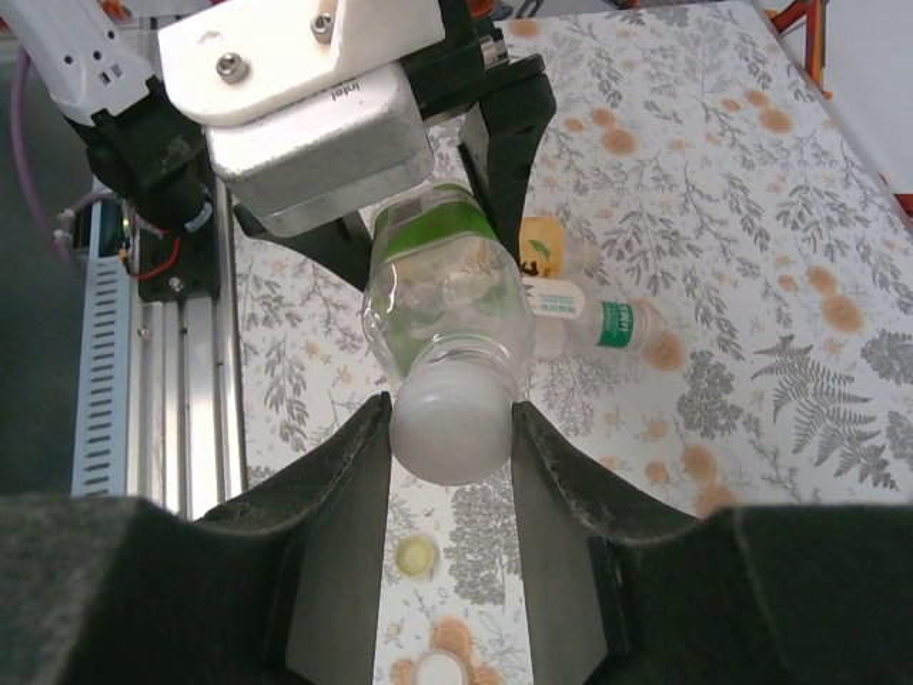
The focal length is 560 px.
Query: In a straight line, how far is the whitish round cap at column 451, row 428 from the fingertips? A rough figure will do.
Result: 0.01 m
